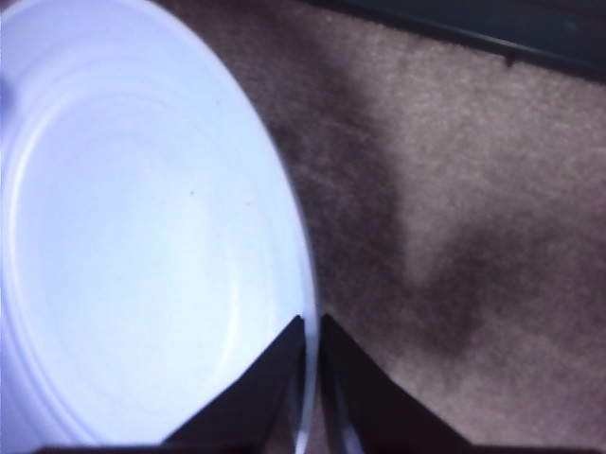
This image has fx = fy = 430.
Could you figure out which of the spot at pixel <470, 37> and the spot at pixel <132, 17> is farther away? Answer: the spot at pixel <132, 17>
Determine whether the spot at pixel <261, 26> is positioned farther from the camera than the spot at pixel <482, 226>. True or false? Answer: true
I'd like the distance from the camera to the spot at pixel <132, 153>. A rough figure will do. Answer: 154 mm
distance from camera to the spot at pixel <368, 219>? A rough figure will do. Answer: 127 mm
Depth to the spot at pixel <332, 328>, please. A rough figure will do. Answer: 109 mm
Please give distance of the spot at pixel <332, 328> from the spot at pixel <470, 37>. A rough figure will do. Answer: 81 mm
